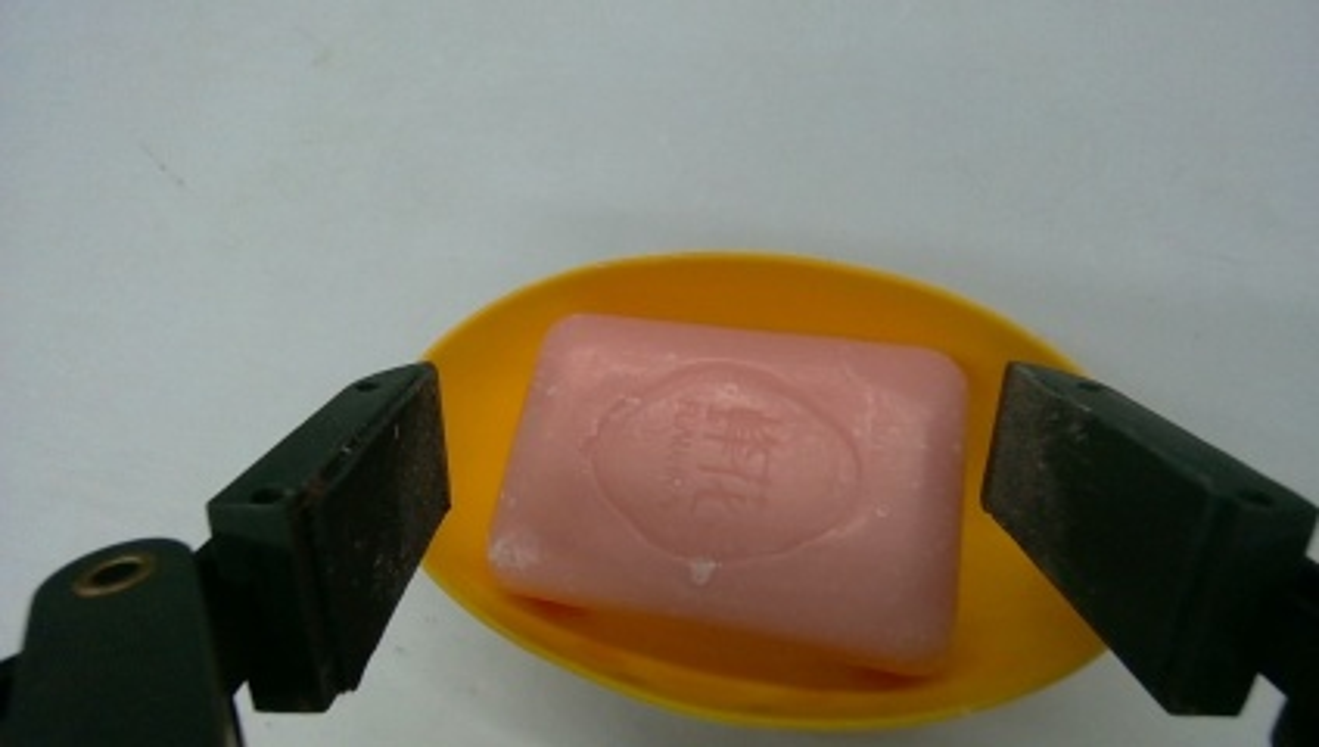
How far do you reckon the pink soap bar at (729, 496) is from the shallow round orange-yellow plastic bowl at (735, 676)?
That's roughly 28 millimeters.
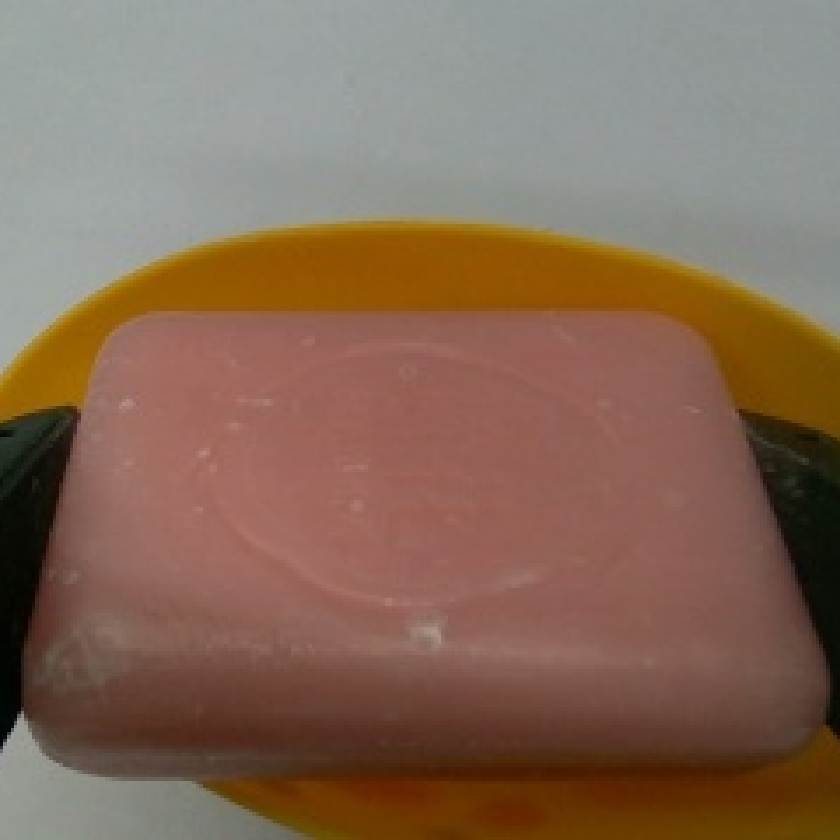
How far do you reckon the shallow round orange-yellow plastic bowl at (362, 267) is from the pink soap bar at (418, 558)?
That's roughly 51 millimeters.
